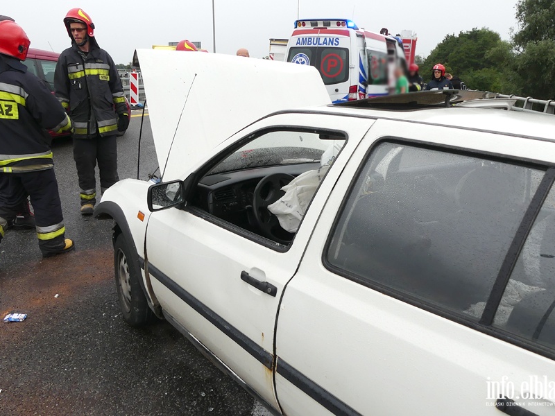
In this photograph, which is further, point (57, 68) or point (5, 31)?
point (57, 68)

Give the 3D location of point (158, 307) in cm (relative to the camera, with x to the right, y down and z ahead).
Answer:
(-69, 58, 250)

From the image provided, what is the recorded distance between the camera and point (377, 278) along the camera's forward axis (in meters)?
1.34

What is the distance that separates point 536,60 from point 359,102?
21.1 m

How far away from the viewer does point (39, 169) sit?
3663 millimetres

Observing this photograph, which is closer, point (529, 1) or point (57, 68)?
point (57, 68)

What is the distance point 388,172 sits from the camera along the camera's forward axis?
1.40 metres

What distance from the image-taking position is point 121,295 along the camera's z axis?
2871 millimetres

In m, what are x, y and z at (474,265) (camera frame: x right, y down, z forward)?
(0.53, 0.16, 1.16)

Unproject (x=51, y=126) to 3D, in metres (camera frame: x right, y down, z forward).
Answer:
(-1.91, -0.69, 3.67)

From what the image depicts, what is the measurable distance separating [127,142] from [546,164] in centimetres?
868

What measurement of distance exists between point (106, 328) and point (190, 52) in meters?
2.02

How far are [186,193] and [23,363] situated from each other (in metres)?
1.46

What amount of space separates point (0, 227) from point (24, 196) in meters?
0.35

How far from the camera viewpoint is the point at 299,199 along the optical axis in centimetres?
201

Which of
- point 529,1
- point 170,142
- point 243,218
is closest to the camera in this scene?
point 243,218

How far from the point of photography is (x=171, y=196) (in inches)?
87.0

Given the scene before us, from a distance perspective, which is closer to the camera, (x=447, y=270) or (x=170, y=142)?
(x=447, y=270)

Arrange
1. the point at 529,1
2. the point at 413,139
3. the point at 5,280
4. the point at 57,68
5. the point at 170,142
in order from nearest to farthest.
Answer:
1. the point at 413,139
2. the point at 170,142
3. the point at 5,280
4. the point at 57,68
5. the point at 529,1

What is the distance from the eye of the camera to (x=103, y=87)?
469 centimetres

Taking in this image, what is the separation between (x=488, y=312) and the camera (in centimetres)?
110

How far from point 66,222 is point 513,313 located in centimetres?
451

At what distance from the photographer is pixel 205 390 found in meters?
2.29
